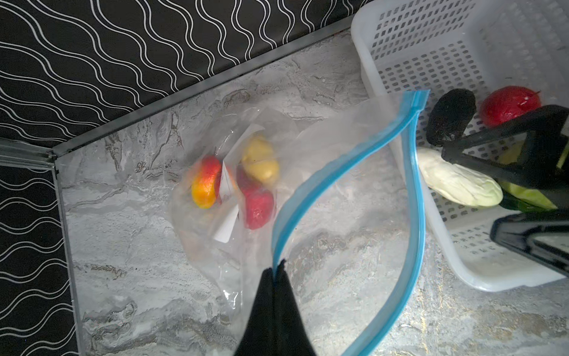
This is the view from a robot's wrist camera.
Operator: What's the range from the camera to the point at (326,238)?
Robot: roughly 346 mm
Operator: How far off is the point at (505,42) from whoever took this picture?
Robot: roughly 313 mm
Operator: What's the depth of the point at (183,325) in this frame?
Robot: roughly 350 mm
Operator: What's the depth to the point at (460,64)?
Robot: roughly 348 mm
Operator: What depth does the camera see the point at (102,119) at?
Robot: roughly 410 mm
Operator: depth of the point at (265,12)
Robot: roughly 334 mm
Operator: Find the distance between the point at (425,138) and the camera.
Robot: roughly 340 mm
